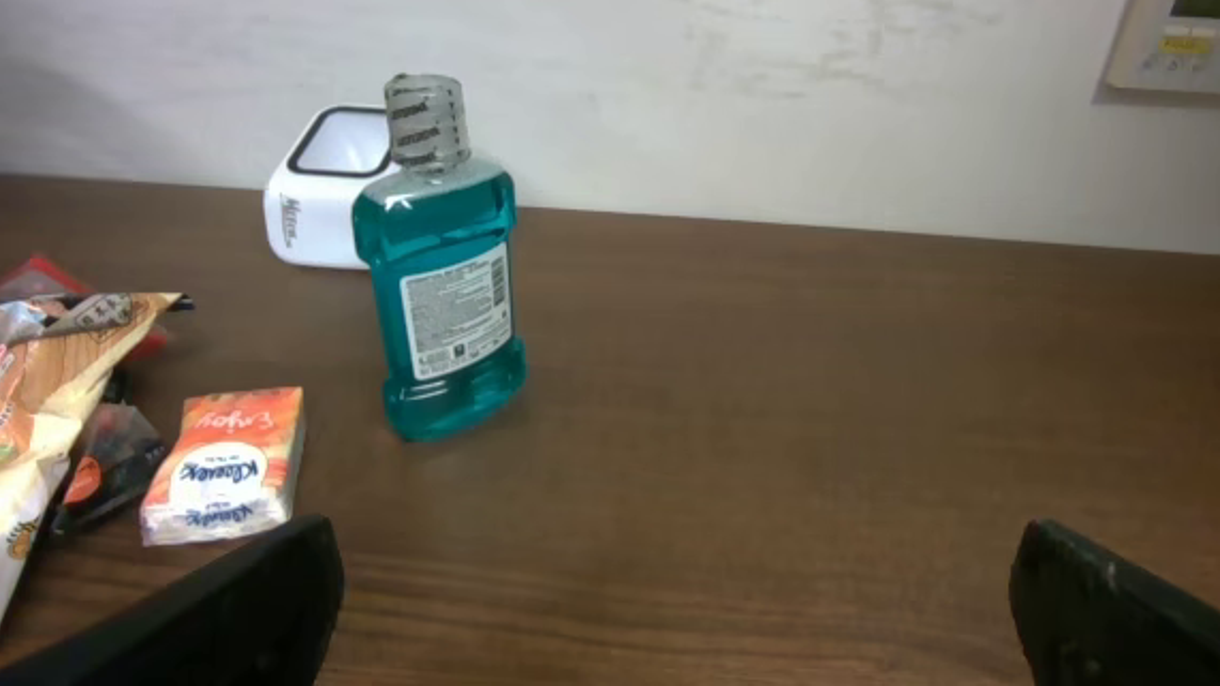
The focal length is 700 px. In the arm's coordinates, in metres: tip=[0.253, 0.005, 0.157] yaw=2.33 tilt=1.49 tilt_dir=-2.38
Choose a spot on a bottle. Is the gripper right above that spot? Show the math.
Bottle: at (434, 214)
Going straight down, the gripper lands: below the picture
Gap right in the picture ~ -0.105 m
Gap up in the picture ~ 0.218 m
Picture right, in the arm's axes = (cos(yaw), sin(yaw)) = (cos(2.33), sin(2.33)) = (-0.688, 0.725)
Picture up, in the arm's axes = (-sin(yaw), cos(yaw)) = (-0.725, -0.688)
Move = gap right * picture right + gap up * picture up = -0.105 * (-0.688, 0.725) + 0.218 * (-0.725, -0.688) = (-0.086, -0.226) m
Target = tip + move = (0.253, 0.005) + (-0.086, -0.226) = (0.167, -0.221) m
Length of the move = sqrt((-0.086)**2 + (-0.226)**2) = 0.242 m
Lined up (within 0.02 m)? 0.242 >= 0.02, so no
